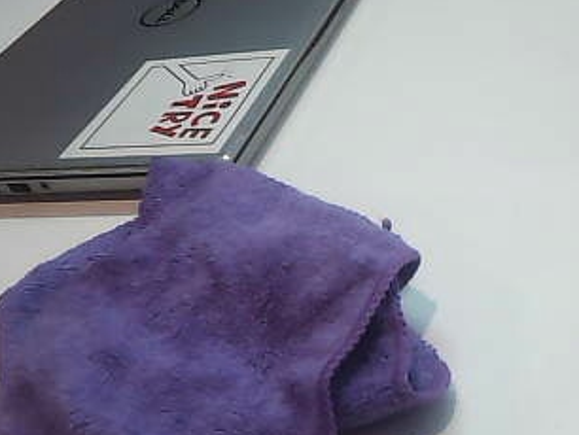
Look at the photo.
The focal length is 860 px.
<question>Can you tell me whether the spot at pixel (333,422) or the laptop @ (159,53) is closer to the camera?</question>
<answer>spot at pixel (333,422)</answer>
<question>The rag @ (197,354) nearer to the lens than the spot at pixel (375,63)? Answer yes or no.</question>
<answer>yes</answer>
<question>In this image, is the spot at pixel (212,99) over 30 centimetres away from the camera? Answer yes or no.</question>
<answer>yes</answer>
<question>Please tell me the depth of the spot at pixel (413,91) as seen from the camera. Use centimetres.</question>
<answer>41.3</answer>
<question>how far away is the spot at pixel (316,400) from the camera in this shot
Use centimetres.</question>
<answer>25.2</answer>
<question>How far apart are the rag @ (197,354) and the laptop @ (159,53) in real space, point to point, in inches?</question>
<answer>10.1</answer>
